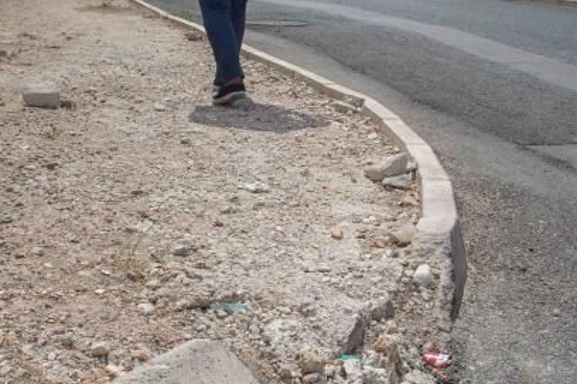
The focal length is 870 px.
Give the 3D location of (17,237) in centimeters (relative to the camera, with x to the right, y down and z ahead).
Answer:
(-104, 18, 336)

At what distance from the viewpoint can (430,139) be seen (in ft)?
18.9

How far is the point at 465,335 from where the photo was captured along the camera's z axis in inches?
124

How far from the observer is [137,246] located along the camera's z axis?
340 cm

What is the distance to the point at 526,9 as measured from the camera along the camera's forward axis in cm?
1780

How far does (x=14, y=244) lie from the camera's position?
10.8 ft

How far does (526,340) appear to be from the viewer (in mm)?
3120

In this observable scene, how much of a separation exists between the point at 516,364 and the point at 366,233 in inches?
39.0

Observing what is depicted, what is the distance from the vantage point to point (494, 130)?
241 inches

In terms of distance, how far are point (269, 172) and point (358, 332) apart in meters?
1.71

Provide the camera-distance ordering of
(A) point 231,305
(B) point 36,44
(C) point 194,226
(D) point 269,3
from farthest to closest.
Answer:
(D) point 269,3 > (B) point 36,44 > (C) point 194,226 > (A) point 231,305

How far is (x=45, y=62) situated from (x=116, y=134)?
265 cm

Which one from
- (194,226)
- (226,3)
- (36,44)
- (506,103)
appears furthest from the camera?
(36,44)

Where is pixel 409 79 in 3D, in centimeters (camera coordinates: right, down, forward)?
(112, -104, 805)

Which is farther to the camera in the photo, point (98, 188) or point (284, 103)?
point (284, 103)

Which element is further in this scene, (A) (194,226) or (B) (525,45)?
(B) (525,45)

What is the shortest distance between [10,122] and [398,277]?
282cm

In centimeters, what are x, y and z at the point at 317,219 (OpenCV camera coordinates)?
(13, 12, 387)

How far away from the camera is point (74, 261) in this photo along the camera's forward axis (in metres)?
3.21

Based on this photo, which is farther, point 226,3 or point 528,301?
point 226,3

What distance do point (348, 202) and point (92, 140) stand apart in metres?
1.60

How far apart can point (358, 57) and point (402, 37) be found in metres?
1.86

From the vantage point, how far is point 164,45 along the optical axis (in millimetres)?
8671
